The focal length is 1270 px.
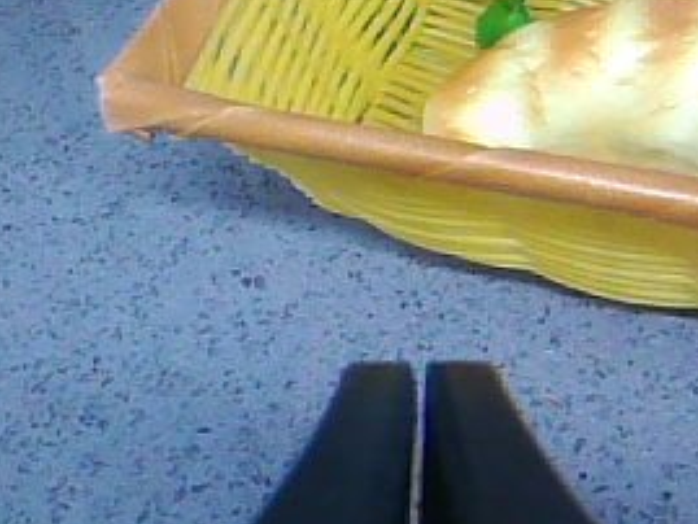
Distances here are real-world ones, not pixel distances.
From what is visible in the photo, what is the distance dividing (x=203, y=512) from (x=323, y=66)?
0.114 m

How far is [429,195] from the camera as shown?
0.272m

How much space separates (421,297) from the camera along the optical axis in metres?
0.323

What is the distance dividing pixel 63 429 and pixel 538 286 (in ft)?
0.391

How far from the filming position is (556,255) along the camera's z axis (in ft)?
0.938

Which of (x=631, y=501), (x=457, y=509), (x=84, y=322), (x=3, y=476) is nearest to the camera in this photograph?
(x=457, y=509)

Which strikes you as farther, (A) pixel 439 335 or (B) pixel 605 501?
(A) pixel 439 335

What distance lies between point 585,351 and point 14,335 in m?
0.142

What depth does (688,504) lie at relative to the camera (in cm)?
27.8

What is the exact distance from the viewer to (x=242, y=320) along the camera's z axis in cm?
32.5

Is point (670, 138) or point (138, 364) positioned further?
point (138, 364)

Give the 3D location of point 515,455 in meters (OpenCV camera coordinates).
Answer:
(0.012, 0.014, 0.095)

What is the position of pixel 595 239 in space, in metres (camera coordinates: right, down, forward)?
(0.052, -0.005, 0.270)

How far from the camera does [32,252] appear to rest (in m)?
0.347

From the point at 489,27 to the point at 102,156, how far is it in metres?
0.116

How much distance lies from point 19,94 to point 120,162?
0.046 metres

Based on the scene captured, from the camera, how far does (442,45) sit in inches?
14.32

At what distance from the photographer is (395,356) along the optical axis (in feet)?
1.027

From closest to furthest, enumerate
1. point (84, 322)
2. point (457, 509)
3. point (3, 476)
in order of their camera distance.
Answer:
1. point (457, 509)
2. point (3, 476)
3. point (84, 322)

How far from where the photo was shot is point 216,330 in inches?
12.73

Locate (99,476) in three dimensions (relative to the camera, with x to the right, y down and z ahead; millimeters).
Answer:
(-56, 48, 302)

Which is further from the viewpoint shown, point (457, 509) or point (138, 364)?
point (138, 364)

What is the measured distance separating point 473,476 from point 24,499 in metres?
0.227
